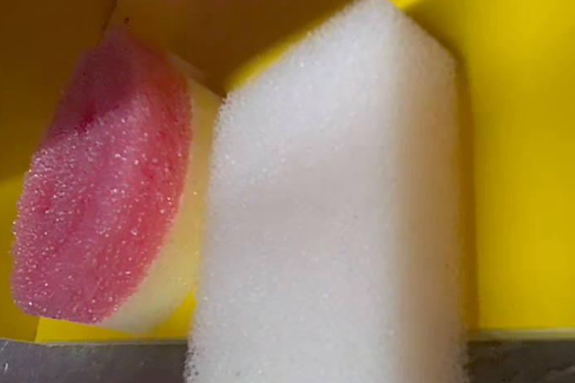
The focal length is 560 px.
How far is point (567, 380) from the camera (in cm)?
12.0
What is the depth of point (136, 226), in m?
0.18
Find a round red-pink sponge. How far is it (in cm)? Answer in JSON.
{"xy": [102, 198], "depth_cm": 17.9}
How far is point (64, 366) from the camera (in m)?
0.29
